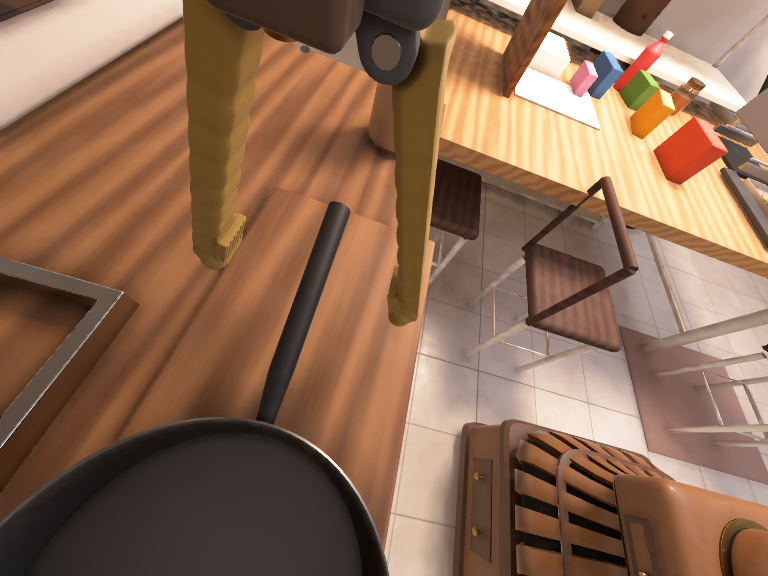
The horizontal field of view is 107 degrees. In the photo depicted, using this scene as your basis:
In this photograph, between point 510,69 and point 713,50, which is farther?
point 713,50

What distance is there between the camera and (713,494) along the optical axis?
1.883 feet

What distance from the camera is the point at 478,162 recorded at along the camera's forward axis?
2.748 ft

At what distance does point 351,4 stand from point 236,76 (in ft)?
0.232

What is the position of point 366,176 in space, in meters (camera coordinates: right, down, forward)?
(-0.029, -0.182, 0.463)

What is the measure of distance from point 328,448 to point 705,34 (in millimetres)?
2763

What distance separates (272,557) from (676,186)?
1503 mm

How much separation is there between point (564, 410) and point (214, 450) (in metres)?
1.574

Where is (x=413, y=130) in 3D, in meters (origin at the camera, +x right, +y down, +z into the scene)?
(0.011, -0.060, 0.108)

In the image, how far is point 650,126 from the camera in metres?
1.093

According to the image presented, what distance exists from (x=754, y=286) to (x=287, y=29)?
12.209 feet

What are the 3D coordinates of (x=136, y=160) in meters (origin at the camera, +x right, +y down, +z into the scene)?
(-0.325, -0.167, 0.371)

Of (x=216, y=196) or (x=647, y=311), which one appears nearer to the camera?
(x=216, y=196)

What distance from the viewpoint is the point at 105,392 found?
0.833 feet

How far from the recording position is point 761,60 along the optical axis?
1624 mm

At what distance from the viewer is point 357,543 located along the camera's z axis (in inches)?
9.12

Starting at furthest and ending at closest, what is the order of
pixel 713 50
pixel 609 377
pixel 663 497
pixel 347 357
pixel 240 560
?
pixel 713 50, pixel 609 377, pixel 663 497, pixel 347 357, pixel 240 560

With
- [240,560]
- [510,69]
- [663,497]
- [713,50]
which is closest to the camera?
[240,560]

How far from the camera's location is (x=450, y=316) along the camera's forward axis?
4.736 feet

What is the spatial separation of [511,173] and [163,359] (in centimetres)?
92.1

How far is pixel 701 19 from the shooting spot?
5.058 feet

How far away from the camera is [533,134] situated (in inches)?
36.84

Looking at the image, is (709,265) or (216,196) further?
(709,265)
